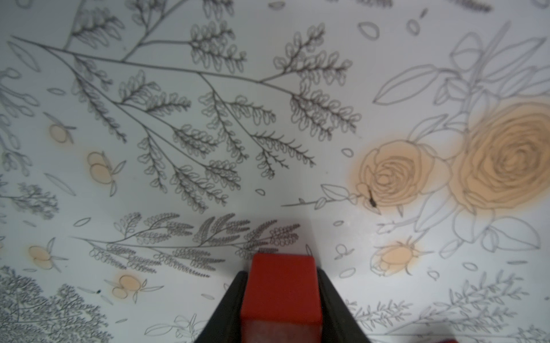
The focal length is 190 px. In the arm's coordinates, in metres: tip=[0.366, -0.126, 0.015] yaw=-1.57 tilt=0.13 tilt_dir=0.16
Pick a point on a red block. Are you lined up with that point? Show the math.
Red block: at (281, 316)
Where the gripper would land: (278, 279)
Error right in the image ≈ 0.001 m
Error up in the image ≈ 0.010 m, after correcting for the viewing angle (in raw pixels, the point is below the landing spot)
Image right, in the arm's axes = (cos(yaw), sin(yaw)) = (cos(-1.57), sin(-1.57)) = (0.001, -1.000)
Image up, in the arm's axes = (-sin(yaw), cos(yaw)) = (1.000, 0.001)
Move = error right × image right + error up × image up = 0.001 × (0.001, -1.000) + 0.010 × (1.000, 0.001) = (0.010, -0.001) m
Target = tip + move = (0.366, -0.126) + (0.010, -0.001) = (0.376, -0.127) m
Length of the move = √(0.010² + (-0.001)²) = 0.010 m
Lined up (within 0.02 m)? 0.010 < 0.02, so yes
